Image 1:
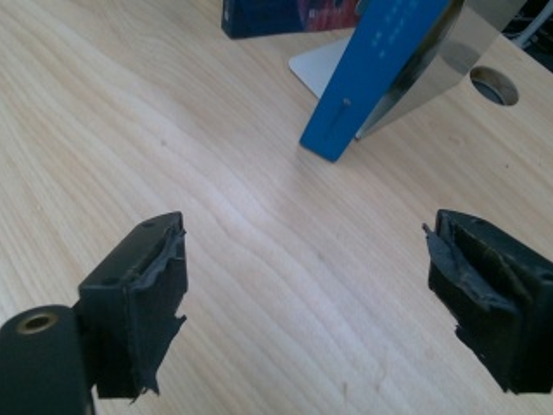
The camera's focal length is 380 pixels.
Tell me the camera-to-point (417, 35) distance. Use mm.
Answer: About 164mm
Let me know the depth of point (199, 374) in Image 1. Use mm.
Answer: About 169mm
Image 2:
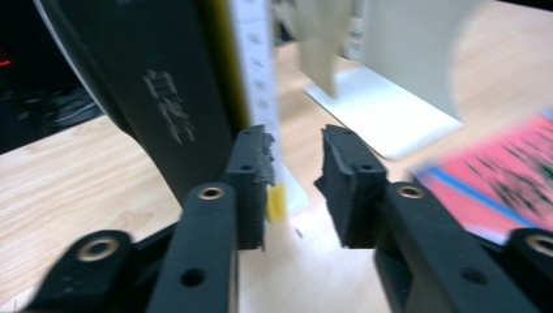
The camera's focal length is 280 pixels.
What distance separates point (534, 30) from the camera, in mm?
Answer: About 347mm
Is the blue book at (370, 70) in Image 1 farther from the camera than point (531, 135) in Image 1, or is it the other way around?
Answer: Point (531, 135) in Image 1
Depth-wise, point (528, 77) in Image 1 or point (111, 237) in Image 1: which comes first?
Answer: Point (111, 237) in Image 1
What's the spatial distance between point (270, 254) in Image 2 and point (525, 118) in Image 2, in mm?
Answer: About 252mm
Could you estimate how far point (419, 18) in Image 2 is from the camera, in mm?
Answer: About 243mm
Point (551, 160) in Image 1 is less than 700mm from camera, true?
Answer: Yep
